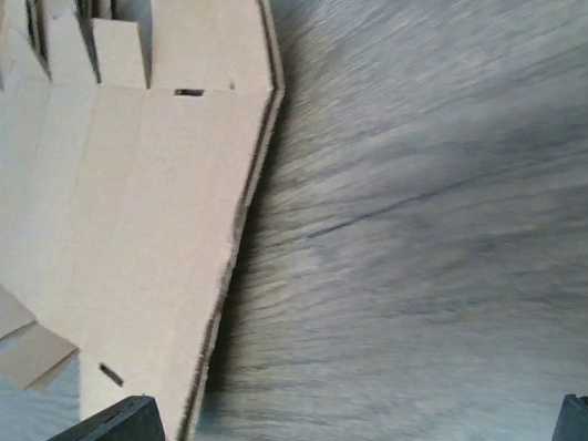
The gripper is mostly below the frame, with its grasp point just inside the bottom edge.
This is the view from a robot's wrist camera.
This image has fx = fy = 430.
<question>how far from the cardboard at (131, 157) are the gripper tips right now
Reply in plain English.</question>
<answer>The gap between the jaw tips and the cardboard at (131, 157) is about 25.7 cm.</answer>
